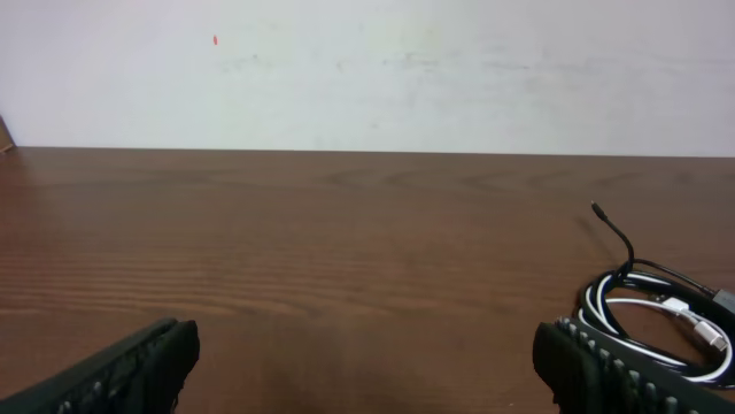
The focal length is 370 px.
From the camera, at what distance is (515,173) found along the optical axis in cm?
56.5

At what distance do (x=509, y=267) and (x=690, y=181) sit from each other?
1.318 ft

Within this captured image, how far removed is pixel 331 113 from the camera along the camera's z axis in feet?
1.92

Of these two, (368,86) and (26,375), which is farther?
(368,86)

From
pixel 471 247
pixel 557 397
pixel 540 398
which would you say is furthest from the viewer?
pixel 471 247

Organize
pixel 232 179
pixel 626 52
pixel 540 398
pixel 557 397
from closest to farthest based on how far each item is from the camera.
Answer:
pixel 557 397, pixel 540 398, pixel 232 179, pixel 626 52

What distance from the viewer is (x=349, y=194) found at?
49.5cm

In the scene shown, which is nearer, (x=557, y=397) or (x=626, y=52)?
(x=557, y=397)

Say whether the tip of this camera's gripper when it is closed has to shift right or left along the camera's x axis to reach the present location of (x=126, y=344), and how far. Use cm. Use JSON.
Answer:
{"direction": "left", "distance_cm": 4.9}

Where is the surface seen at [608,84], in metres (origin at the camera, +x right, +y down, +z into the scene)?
(0.371, -0.192, 0.577)

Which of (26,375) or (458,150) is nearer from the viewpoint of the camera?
(26,375)

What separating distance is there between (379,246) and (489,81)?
33.6 centimetres

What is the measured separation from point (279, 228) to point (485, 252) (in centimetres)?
22.9

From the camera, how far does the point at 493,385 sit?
266 mm

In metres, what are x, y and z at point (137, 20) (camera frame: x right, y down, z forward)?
(-0.323, -0.259, 0.512)

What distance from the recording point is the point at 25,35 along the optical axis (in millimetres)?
516

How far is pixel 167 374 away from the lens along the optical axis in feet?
0.28

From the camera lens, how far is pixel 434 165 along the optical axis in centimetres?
58.1

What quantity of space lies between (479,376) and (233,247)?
267 millimetres

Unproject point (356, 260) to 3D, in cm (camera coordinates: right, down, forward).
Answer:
(-1.4, 5.4, 38.1)

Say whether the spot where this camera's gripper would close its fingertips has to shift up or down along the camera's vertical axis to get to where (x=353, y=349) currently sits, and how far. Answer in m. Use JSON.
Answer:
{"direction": "down", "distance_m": 0.076}

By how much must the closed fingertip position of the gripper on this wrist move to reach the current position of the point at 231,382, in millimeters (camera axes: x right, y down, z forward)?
(-97, 90, 168)

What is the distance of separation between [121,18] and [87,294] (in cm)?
39.5

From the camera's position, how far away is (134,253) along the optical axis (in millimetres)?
380

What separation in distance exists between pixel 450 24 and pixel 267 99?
11.51 inches

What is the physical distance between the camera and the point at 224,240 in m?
0.40

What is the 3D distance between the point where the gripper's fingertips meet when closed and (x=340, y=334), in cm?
22.0
